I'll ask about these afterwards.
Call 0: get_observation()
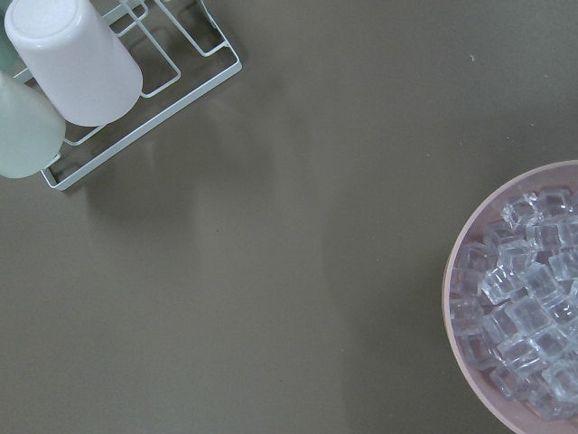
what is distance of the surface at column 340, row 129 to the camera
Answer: about 40.8 centimetres
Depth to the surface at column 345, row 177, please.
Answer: about 40.2 centimetres
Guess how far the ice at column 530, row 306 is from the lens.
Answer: about 31.4 centimetres
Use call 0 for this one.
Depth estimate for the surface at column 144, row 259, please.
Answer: about 41.2 centimetres
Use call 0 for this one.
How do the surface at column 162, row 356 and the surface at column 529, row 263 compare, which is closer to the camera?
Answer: the surface at column 529, row 263
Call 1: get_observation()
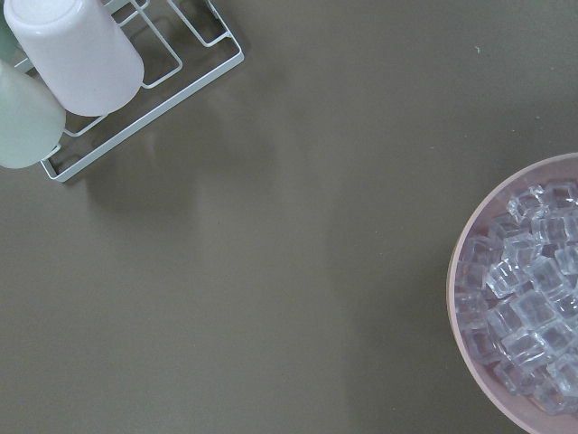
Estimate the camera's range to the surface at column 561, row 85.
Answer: about 38.6 centimetres
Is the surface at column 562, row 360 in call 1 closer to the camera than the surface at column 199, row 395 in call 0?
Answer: yes
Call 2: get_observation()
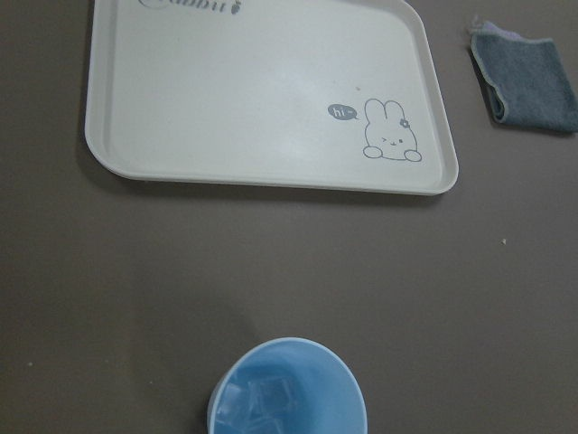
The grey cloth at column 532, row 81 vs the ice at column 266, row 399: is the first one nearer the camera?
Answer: no
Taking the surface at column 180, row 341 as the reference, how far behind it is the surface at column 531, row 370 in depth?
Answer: about 7.3 centimetres
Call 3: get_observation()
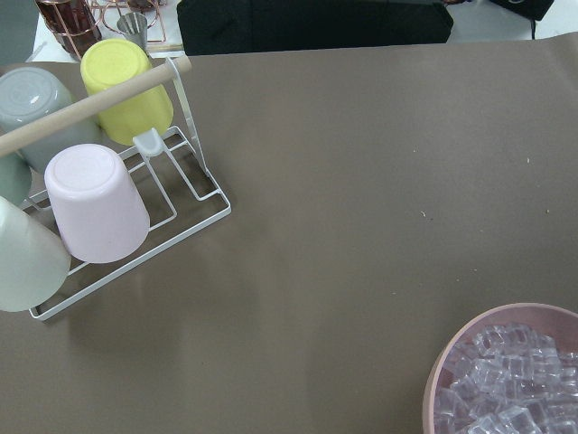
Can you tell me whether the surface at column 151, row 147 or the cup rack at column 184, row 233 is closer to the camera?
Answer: the surface at column 151, row 147
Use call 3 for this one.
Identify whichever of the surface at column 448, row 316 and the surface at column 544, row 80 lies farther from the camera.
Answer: the surface at column 544, row 80
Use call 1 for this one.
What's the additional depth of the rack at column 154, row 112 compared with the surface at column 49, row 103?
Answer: about 8.7 centimetres
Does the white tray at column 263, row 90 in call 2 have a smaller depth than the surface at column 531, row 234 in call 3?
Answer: yes
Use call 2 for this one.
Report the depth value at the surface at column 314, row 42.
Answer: about 41.1 centimetres
